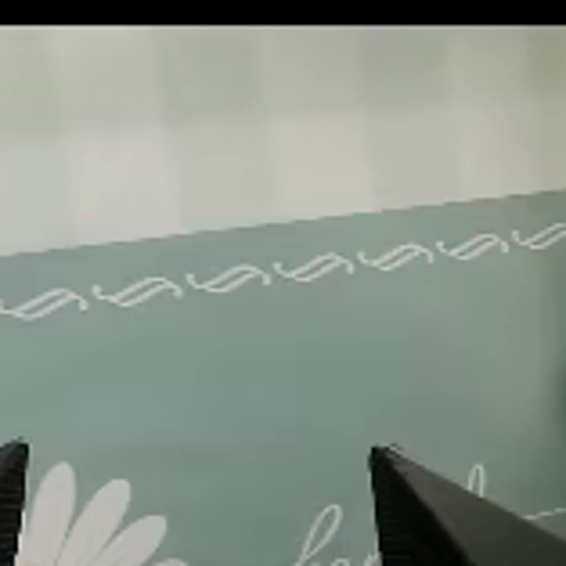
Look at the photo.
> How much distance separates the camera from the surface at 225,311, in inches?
12.6 inches
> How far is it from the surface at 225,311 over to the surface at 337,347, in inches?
1.8 inches
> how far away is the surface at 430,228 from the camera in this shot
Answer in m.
0.352 meters
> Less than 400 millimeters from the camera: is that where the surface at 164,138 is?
Yep
